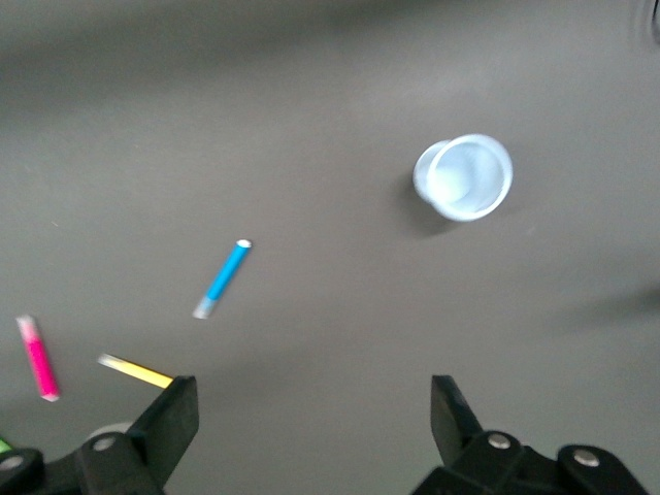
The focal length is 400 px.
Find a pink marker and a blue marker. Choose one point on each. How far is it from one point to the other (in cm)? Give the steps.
Pink marker: at (35, 350), depth ≈ 59.6 cm
Blue marker: at (204, 306), depth ≈ 57.9 cm
Difference in the image plane ≈ 27.1 cm
Depth difference = 59.6 - 57.9 = 1.7 cm
Straight-line distance = √(difference in the image plane² + depth difference²) = √(27.1² + 1.7²) = 27.2 cm
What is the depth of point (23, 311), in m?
0.591
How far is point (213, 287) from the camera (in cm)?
56.7
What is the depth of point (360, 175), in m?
0.535
